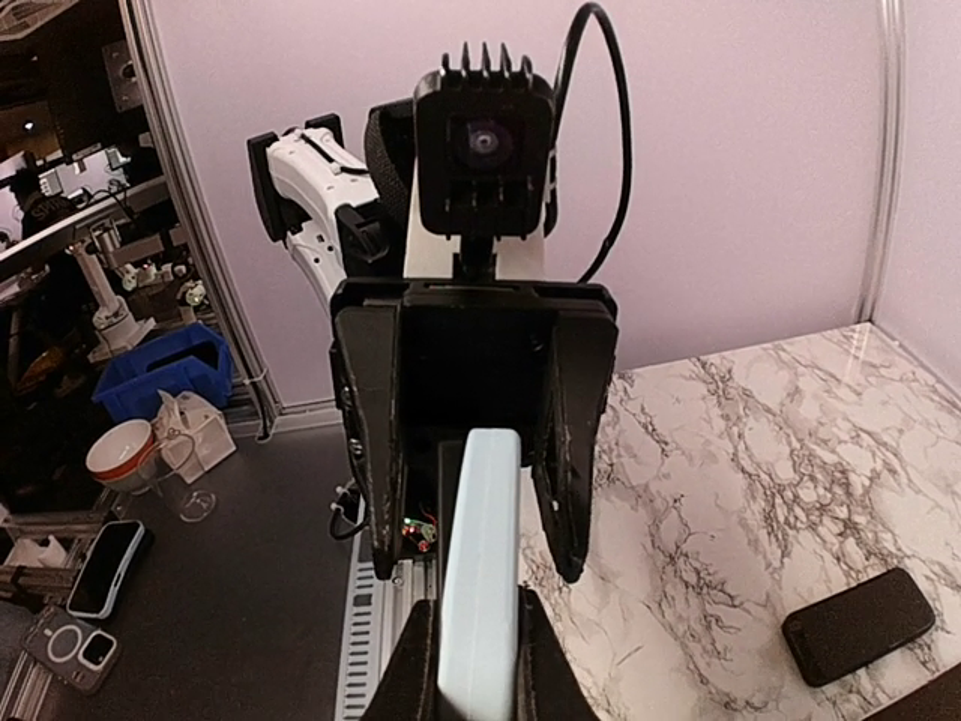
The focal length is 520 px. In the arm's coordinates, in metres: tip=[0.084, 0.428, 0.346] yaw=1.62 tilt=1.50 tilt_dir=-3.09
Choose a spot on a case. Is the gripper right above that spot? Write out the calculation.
Case: at (481, 558)
Going straight down, the gripper lands at: (473, 619)
Offset right in the picture ≈ 0.004 m
Offset up in the picture ≈ 0.000 m
Picture right, in the arm's axes = (cos(yaw), sin(yaw)) = (cos(1.62), sin(1.62)) = (-0.049, 0.999)
Picture up, in the arm's axes = (-sin(yaw), cos(yaw)) = (-0.999, -0.049)
Move = offset right × picture right + offset up × picture up = 0.004 × (-0.049, 0.999) + 0.000 × (-0.999, -0.049) = (0.000, 0.004) m
Target = tip + move = (0.084, 0.428) + (0.000, 0.004) = (0.084, 0.432) m
Length of the move = √(0.000² + 0.004²) = 0.004 m
Lined up (within 0.02 m)? 0.004 < 0.02, so yes
